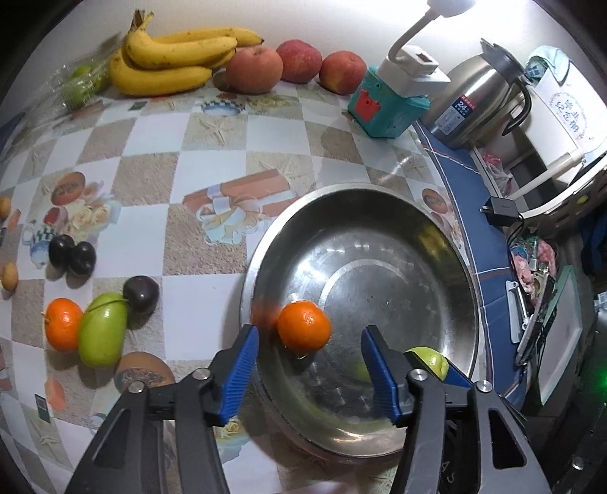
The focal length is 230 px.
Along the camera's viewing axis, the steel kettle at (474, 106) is 27.3 centimetres out.
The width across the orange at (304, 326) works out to 3.8 centimetres.
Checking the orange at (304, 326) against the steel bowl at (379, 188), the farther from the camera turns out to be the steel bowl.
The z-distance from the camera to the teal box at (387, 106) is 22.7 centimetres.
